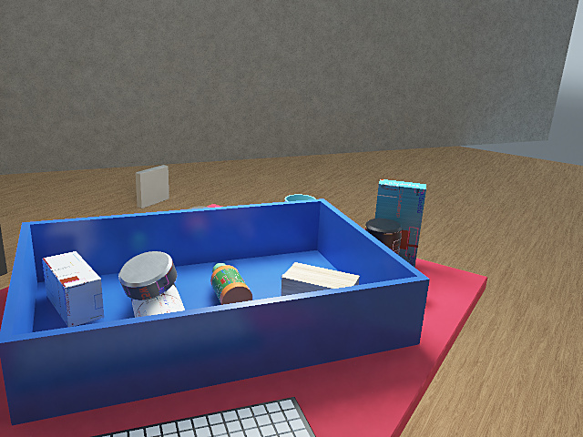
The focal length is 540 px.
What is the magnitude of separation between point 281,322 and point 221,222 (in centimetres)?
38.7

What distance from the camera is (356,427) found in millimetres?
695

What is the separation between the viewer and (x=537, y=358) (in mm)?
1934

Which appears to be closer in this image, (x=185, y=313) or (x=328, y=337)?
(x=185, y=313)

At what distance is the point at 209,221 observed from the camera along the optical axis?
108.9 cm

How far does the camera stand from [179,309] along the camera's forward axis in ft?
2.654

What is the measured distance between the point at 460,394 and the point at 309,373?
3.651 feet

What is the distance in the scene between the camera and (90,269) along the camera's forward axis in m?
0.903

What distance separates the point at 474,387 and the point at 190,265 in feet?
3.723

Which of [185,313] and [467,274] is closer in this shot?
[185,313]

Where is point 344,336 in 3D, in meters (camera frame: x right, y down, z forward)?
(0.081, 0.179, 0.816)

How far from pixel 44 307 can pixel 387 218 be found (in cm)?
67.1

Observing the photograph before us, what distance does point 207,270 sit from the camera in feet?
3.563

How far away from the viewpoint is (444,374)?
1.816 metres

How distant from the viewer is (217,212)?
3.572ft

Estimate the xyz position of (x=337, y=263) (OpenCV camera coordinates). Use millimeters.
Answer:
(96, 94, 1116)

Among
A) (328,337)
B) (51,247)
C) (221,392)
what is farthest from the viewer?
(51,247)

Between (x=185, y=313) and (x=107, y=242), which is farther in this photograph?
(x=107, y=242)

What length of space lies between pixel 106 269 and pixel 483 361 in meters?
1.404

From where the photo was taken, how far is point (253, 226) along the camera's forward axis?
44.49 inches

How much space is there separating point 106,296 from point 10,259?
177.5 cm

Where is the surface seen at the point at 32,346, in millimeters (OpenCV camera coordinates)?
(-310, 153, 641)

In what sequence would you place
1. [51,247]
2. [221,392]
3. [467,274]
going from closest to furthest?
1. [221,392]
2. [51,247]
3. [467,274]
